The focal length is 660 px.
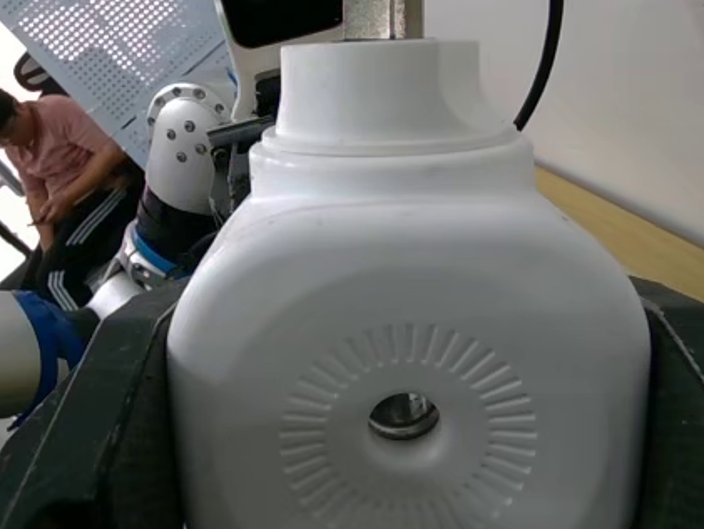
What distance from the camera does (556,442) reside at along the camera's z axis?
77mm

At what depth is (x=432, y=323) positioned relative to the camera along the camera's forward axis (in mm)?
73

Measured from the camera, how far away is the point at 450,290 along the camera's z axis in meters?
0.072

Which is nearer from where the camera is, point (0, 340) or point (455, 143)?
point (455, 143)

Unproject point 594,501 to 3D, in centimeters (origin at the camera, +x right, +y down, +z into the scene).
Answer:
(2.9, 2.8, 7.9)

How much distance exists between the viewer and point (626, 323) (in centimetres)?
7.5

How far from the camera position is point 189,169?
341 millimetres

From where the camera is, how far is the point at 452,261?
71 millimetres

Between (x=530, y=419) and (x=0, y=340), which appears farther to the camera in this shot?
(x=0, y=340)

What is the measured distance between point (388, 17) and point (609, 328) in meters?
0.046

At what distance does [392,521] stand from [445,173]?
0.139ft

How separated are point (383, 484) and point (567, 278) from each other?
3.3 centimetres

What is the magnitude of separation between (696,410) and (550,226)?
0.078 feet

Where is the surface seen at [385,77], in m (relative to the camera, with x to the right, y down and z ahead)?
(0.004, -0.021, 0.072)

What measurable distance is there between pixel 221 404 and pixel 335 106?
0.036 meters

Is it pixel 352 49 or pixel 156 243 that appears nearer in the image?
pixel 352 49

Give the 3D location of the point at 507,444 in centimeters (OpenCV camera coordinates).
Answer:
(1.8, 2.1, 7.8)

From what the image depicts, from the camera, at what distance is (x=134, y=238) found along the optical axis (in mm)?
378

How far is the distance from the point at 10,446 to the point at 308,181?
0.134ft

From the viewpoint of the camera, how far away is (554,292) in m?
0.073

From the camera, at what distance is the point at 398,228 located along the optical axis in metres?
0.071
